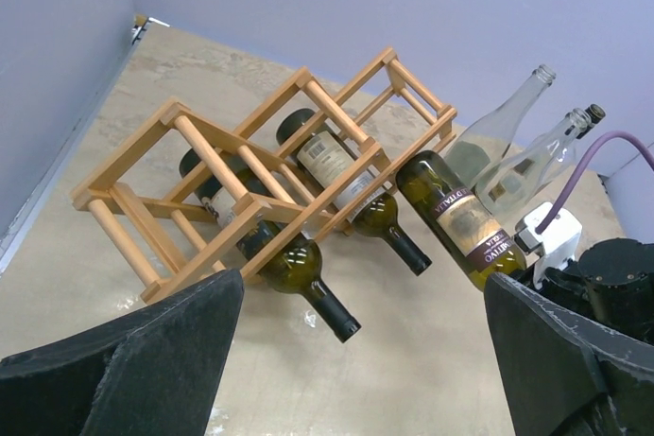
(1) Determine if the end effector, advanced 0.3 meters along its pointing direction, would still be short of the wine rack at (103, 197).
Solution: no
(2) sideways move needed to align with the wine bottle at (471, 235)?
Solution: right by 11.5 centimeters
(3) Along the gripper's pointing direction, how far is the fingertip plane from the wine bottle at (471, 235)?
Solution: 23.1 centimeters
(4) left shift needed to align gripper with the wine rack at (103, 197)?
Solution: yes
